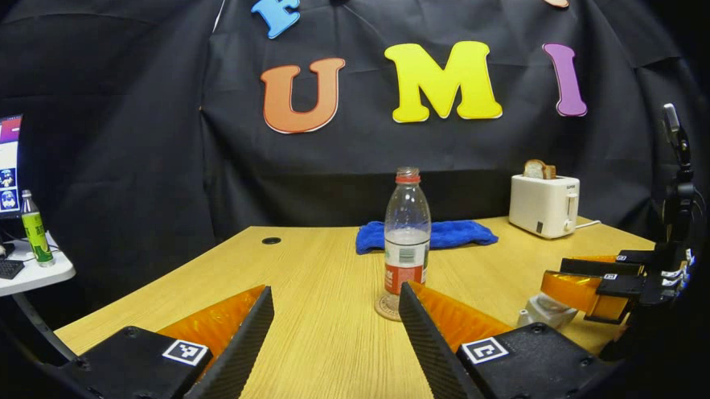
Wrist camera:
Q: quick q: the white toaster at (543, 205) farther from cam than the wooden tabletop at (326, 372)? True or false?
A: True
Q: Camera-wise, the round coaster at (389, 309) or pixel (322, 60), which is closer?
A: round coaster at (389, 309)
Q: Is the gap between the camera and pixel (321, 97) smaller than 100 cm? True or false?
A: True
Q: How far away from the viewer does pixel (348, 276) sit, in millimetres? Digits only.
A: 432
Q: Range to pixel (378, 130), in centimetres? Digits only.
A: 69.3
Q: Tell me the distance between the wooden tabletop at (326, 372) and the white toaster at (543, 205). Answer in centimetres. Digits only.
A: 56.4
